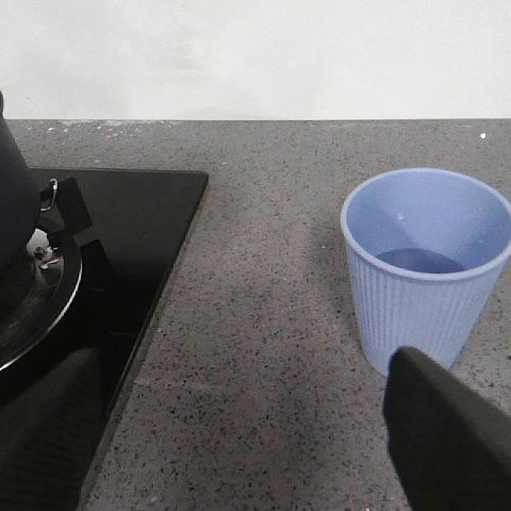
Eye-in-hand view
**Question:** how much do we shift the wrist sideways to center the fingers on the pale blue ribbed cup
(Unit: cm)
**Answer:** 10.0 right

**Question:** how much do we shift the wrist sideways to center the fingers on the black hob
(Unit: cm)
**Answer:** 3.6 left

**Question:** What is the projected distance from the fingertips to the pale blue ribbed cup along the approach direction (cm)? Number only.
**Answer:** 17.6

